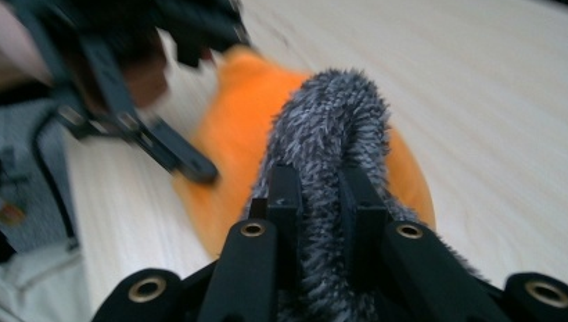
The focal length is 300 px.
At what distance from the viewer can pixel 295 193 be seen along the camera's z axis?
77 mm

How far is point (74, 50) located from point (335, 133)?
13.6 cm

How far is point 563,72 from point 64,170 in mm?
1382

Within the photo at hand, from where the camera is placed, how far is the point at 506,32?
360 mm

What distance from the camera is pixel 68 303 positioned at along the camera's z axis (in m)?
0.285

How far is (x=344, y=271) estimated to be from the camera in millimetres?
81

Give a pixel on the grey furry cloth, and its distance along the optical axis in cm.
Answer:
[330, 132], 9.7 cm

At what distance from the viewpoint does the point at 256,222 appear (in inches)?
2.79

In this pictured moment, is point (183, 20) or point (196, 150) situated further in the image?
point (183, 20)

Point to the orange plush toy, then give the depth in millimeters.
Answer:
[233,132], 143 millimeters

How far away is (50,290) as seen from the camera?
29.3 centimetres

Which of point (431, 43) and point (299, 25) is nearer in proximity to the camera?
point (431, 43)

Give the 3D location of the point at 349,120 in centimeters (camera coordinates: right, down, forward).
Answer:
(2.3, -1.4, 10.5)

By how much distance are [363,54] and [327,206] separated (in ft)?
0.985

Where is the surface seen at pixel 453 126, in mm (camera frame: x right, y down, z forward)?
(152, -30, 268)

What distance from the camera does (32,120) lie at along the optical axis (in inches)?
51.72

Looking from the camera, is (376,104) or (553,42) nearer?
(376,104)

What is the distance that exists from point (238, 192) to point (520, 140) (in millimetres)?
252

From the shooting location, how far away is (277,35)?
0.380 metres
